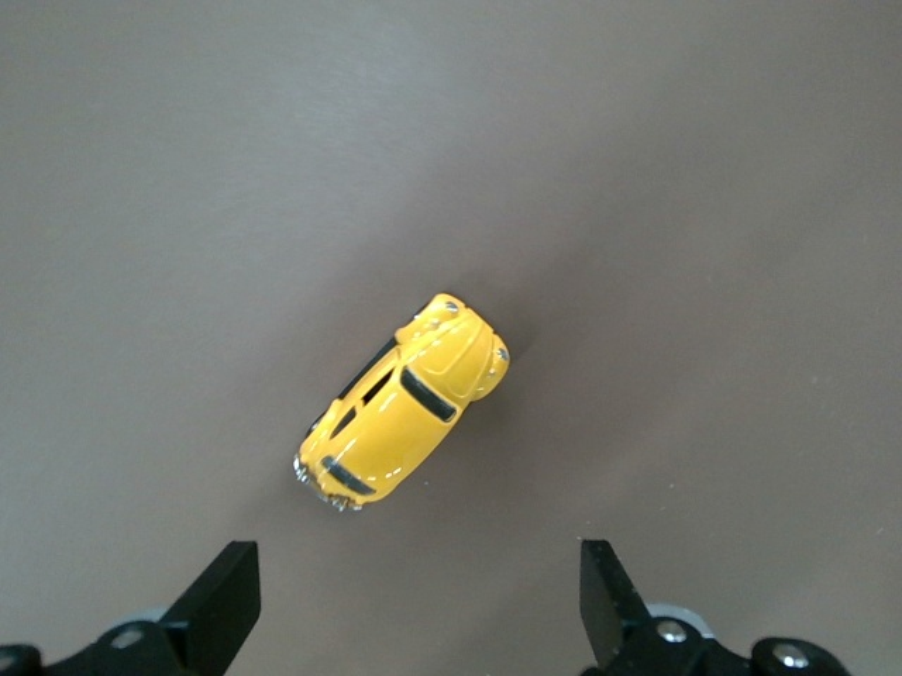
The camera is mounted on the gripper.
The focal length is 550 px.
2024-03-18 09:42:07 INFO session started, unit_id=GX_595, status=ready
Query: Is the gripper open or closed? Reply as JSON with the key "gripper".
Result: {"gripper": "open"}
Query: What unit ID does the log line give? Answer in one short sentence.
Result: The unit ID is GX_595.
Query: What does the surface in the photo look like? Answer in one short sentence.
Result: It is a plain, smooth, grey-brown surface.
Query: From the image, estimate how long the yellow beetle car near (402, 404) really is.
Result: 4.2 inches.
Query: Find the distance between the yellow beetle car near (402, 404) and the camera.
Result: Around 8.8 inches.
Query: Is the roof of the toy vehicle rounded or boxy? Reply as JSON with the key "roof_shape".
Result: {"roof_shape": "rounded"}
Query: Edge to edge, how wide is the yellow beetle car near (402, 404)?
Result: About 1.8 inches across.
